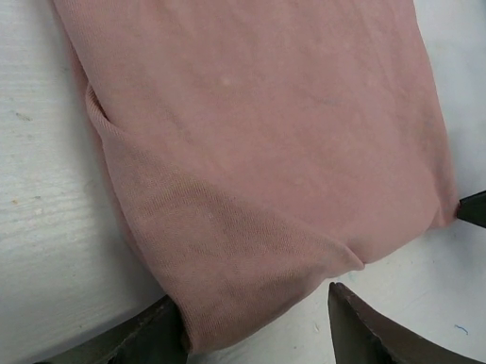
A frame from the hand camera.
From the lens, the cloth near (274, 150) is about 177 millimeters away.
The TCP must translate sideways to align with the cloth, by 5 millimeters right.
